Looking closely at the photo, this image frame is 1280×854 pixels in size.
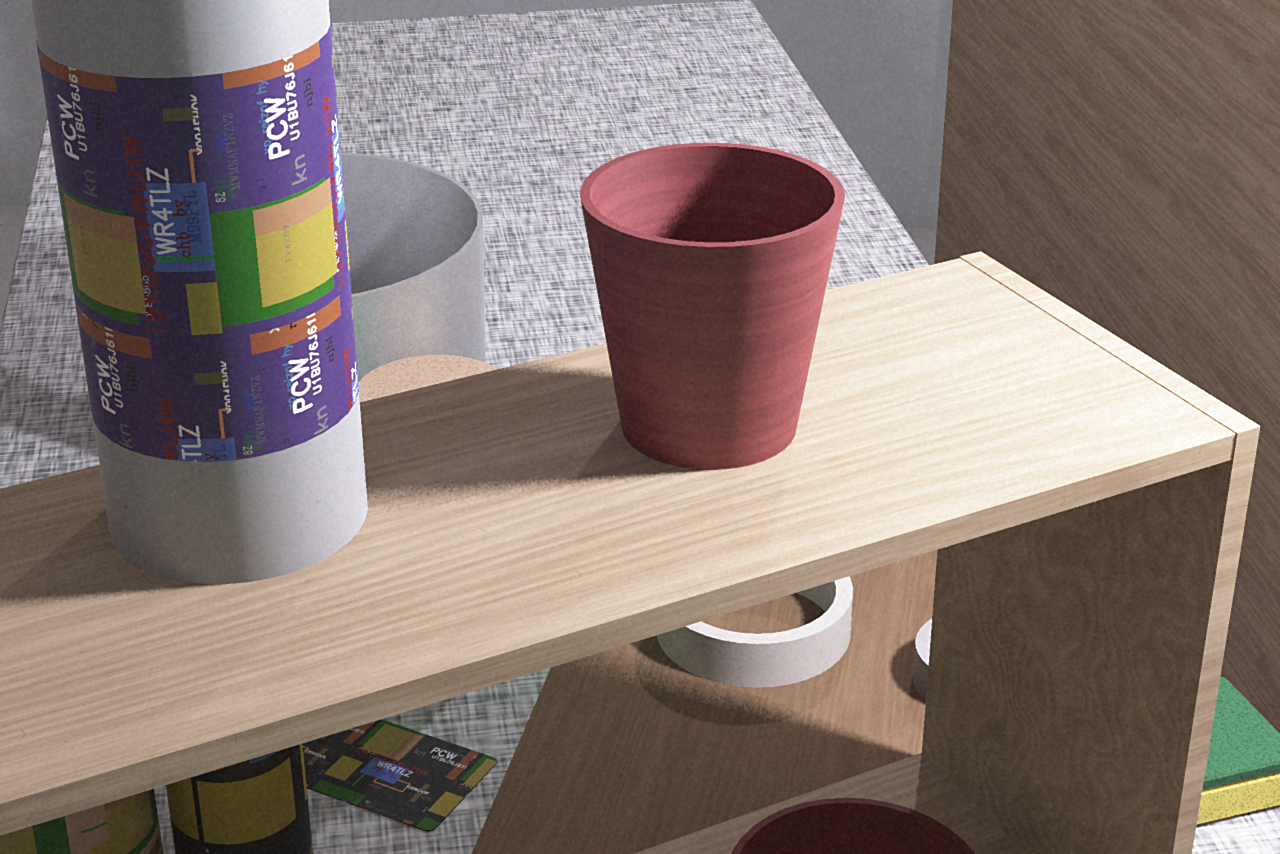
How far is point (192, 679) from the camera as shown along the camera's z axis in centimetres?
56.0

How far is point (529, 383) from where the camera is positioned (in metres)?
0.704

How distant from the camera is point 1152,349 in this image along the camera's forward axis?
1478 millimetres

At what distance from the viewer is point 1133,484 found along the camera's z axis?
25.98 inches

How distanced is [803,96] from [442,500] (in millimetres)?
1032

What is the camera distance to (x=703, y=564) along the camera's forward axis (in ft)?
1.993

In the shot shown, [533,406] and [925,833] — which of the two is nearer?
[533,406]

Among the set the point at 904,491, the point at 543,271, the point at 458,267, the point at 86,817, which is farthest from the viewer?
the point at 543,271

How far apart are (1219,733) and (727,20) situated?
101.8 cm

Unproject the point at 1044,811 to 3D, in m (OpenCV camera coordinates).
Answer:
(0.157, 0.150, 0.826)

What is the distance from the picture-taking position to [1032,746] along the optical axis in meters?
0.823

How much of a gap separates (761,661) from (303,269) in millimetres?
435

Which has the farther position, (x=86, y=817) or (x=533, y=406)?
(x=86, y=817)

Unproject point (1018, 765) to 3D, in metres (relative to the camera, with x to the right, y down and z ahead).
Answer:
(0.149, 0.133, 0.835)

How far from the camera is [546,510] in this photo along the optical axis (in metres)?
0.633

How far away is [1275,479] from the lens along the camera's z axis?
1301 millimetres

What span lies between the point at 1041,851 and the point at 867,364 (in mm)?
237
